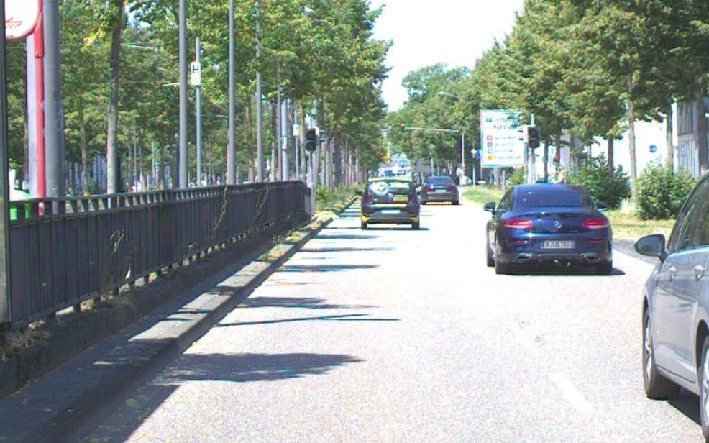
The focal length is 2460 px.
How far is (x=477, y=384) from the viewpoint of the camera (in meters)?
18.2

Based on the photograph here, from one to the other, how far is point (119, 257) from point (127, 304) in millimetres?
603

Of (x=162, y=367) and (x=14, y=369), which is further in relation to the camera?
(x=162, y=367)

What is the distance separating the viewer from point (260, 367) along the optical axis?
19791 mm

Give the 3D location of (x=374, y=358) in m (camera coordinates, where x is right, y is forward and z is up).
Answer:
(0.16, 20.57, -1.14)

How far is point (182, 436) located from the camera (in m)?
14.8

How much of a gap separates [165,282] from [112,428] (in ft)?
38.2

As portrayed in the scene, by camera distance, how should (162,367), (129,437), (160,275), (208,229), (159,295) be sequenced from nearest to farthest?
(129,437) < (162,367) < (159,295) < (160,275) < (208,229)

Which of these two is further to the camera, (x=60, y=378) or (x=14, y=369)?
(x=60, y=378)

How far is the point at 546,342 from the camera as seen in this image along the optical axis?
75.1ft

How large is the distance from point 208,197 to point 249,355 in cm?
1013

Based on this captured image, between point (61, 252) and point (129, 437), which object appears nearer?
point (129, 437)

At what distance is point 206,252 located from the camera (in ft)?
100

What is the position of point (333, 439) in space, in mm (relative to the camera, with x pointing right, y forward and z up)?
(-126, 14615, -1279)

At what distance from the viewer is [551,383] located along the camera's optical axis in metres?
18.3

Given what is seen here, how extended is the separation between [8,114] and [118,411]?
205 cm

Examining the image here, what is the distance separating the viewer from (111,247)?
2092 centimetres

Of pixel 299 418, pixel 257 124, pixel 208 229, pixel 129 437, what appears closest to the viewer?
pixel 129 437

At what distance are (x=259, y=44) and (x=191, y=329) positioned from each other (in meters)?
25.2

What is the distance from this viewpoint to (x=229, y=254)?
34638 mm

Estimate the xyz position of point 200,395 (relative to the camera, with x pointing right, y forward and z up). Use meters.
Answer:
(-1.08, 17.40, -1.22)

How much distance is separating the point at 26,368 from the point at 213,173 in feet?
58.4

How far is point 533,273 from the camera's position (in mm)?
36850
